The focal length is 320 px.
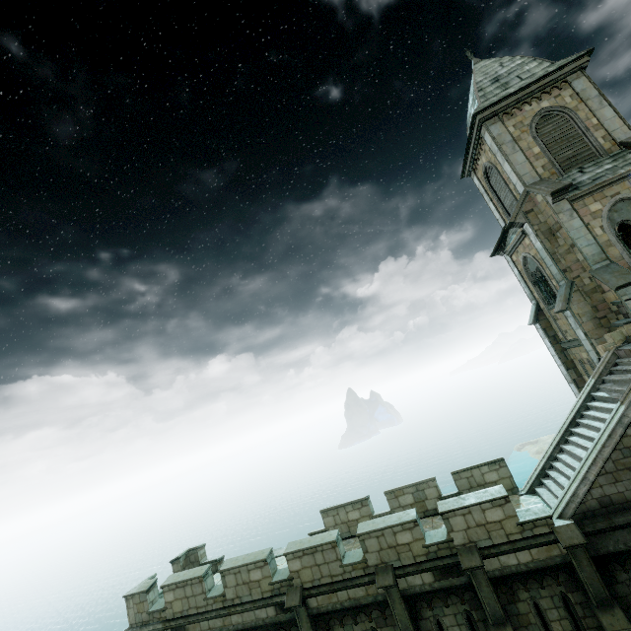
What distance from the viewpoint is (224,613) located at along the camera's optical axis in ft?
39.9

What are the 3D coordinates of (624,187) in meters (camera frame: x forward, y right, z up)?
(13.73, 13.46, 5.56)

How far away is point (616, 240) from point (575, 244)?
1470 millimetres

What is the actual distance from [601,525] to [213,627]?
46.1 feet

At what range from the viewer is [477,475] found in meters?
13.2

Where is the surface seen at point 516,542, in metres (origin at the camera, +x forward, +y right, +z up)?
(9.63, 6.13, -6.94)

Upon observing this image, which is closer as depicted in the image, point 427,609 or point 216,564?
point 427,609

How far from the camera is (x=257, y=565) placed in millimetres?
12156

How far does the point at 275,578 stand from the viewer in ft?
39.3

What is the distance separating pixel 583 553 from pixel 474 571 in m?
3.08

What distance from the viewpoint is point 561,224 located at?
14.2 meters

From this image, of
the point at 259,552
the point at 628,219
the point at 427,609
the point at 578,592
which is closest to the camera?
the point at 578,592

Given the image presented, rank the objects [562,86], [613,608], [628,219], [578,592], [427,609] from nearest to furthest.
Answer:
1. [613,608]
2. [578,592]
3. [427,609]
4. [628,219]
5. [562,86]

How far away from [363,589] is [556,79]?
2436cm

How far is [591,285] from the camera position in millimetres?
13953

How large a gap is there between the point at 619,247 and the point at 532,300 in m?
5.72

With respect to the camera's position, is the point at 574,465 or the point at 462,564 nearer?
the point at 462,564

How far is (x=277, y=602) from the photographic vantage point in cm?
1162

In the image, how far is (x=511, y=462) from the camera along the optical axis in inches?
3113

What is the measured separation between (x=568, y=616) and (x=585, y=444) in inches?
199

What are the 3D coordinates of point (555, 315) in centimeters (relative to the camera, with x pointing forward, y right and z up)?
(1703, 1296, -3)

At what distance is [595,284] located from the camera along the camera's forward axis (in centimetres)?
1378

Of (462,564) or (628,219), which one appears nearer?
(462,564)
